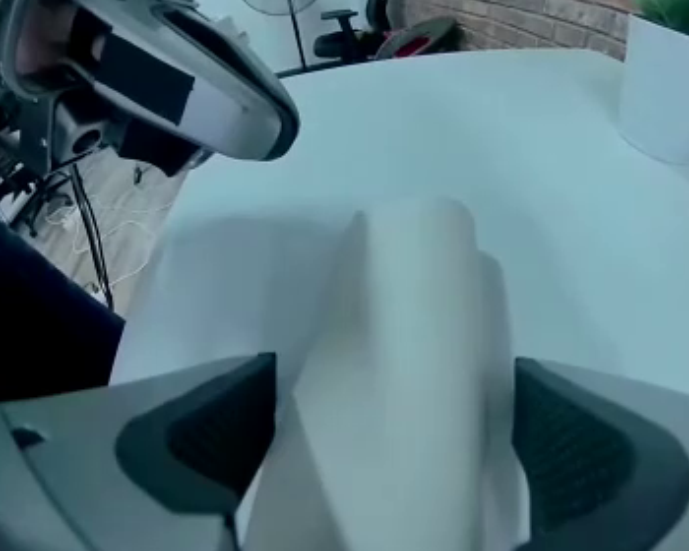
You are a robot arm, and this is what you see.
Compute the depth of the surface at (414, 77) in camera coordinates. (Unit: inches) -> roughly 11.6 in
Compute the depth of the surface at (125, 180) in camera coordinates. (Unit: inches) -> roughly 88.6 in
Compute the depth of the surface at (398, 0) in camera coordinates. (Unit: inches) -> roughly 60.2 in
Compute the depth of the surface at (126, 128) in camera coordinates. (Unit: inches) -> roughly 5.0 in
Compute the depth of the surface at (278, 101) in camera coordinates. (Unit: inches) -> roughly 4.1 in
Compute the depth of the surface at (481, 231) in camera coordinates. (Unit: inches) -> roughly 5.8 in
